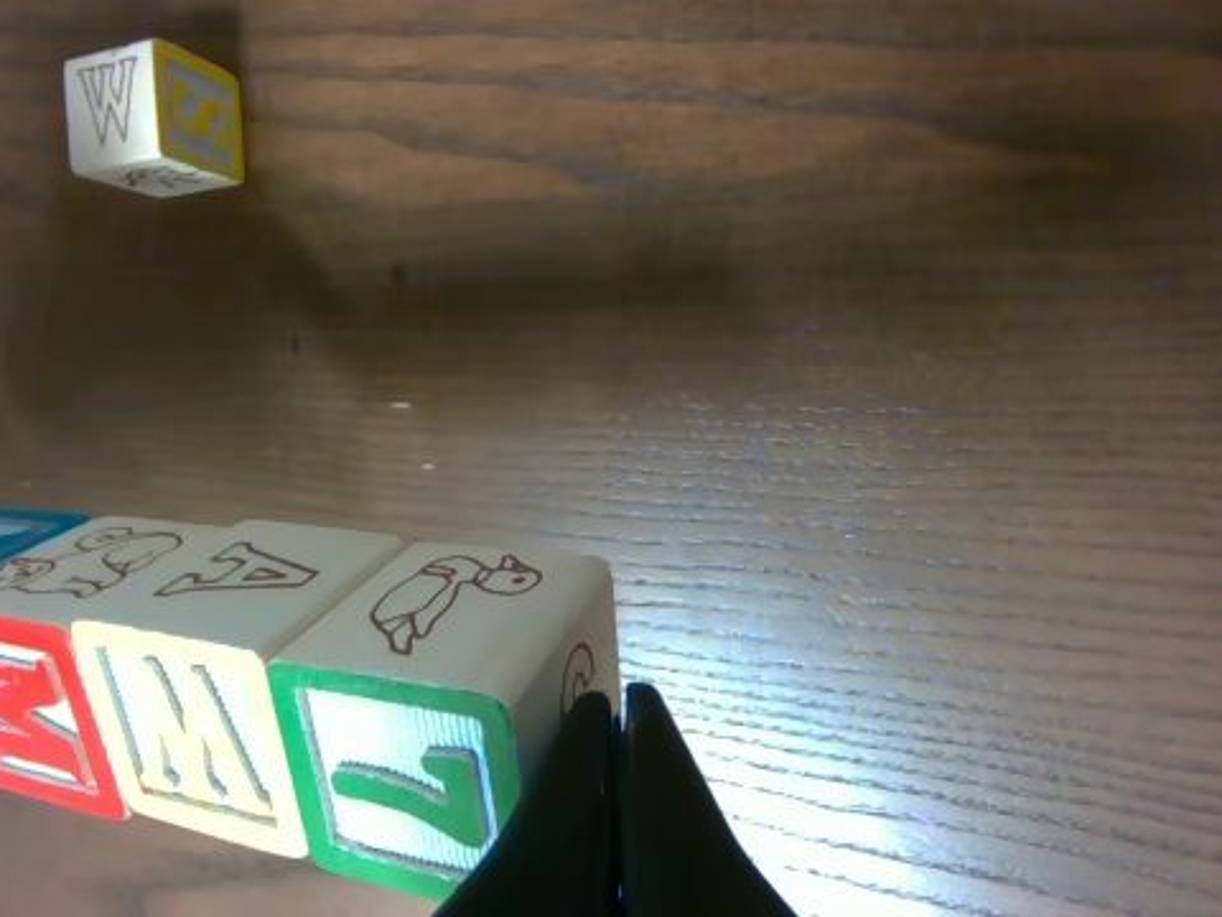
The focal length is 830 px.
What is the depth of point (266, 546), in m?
0.115
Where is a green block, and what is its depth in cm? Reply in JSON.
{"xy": [388, 739], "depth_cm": 8.6}
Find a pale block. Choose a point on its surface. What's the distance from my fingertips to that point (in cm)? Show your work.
Where the fingertips would meet: at (591, 758), depth ≈ 9.5 cm
Pale block: at (174, 658), depth ≈ 9.4 cm
Ahead = object depth − fingertip depth = 9.4 − 9.5 = -0.1 cm
Right of the fingertips ≈ -4.8 cm
Down from the fingertips ≈ -1.1 cm
Distance = √(ahead² + right² + down²) = √((-0.1)² + (-4.8)² + (-1.1)²) = 4.9 cm
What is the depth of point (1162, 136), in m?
0.161
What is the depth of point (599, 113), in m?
0.197
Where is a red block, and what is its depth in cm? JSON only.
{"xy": [3, 658], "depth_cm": 10.7}
